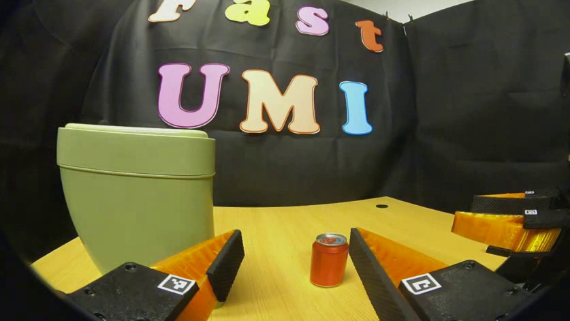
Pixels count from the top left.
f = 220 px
In this picture, how far from the camera is point (176,104)?
A) 0.713 m
B) 1.727 m
C) 1.110 m
A)

in the picture how much farther away point (133,115) is than point (169,219)
A) 0.485 m
B) 0.691 m
C) 0.986 m
A)

Give me the depth of point (473,147).
A) 0.201 m
B) 0.653 m
C) 0.363 m
B)

